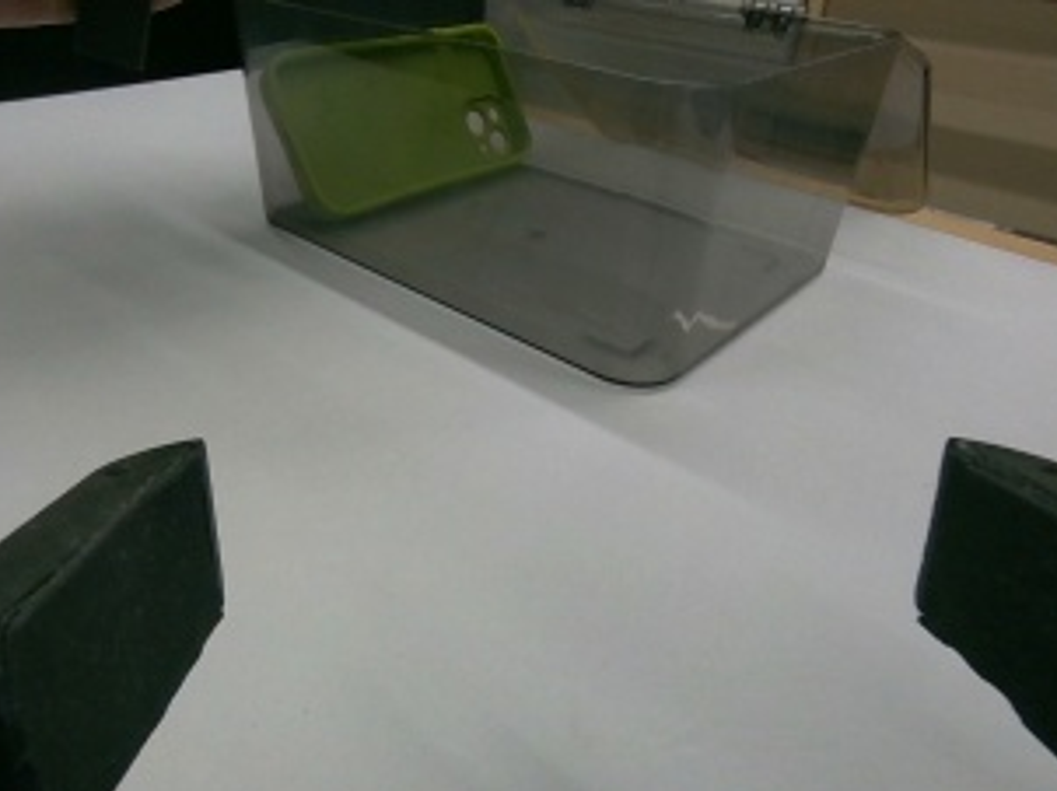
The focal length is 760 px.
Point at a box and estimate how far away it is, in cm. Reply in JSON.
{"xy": [589, 162], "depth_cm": 22.6}
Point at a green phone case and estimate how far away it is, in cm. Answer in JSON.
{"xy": [393, 110], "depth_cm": 27.1}
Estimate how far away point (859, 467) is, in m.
0.232
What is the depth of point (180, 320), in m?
0.286
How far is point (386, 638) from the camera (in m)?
0.174
